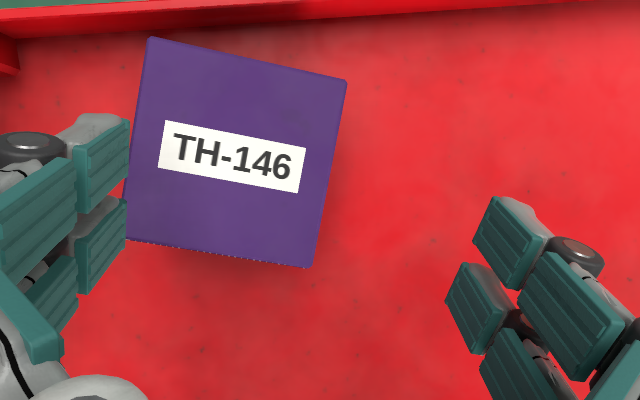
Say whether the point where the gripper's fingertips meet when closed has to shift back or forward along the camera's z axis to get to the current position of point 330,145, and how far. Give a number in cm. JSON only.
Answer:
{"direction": "forward", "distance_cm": 3.7}

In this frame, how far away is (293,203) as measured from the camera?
0.611 feet

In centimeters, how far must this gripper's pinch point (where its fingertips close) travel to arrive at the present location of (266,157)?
4.6

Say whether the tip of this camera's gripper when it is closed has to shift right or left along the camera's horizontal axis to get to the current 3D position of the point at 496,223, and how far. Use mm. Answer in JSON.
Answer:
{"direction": "right", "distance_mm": 63}

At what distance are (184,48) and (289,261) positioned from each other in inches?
3.93

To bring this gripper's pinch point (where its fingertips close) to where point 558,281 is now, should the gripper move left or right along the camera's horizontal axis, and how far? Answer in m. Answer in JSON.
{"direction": "right", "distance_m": 0.066}

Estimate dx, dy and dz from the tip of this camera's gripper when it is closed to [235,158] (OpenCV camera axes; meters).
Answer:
(-0.031, -0.025, 0.032)

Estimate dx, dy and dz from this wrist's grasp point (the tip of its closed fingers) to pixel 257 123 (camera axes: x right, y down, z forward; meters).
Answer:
(-0.022, -0.040, 0.033)

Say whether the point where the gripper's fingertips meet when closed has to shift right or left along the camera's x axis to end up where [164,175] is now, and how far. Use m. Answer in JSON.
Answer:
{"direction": "left", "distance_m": 0.060}

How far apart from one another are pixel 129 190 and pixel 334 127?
90 millimetres

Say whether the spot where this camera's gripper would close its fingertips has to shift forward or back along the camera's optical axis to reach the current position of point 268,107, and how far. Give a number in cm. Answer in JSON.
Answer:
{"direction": "forward", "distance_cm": 3.2}

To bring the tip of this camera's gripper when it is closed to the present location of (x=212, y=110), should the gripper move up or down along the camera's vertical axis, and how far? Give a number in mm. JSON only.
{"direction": "up", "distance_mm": 45}

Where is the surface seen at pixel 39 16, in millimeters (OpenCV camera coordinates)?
(-140, -92, 212)

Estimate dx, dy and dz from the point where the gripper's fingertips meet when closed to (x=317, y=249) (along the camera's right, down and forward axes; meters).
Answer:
(0.003, 0.024, 0.123)

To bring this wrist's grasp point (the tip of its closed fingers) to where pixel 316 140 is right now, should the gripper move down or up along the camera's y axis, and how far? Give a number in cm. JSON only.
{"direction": "up", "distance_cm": 3.3}

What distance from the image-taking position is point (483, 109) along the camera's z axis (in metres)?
0.276

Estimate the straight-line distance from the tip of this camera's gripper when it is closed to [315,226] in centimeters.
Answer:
4.0

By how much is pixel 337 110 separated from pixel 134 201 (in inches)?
3.71

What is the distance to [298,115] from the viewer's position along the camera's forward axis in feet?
0.600

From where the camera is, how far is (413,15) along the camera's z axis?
265mm
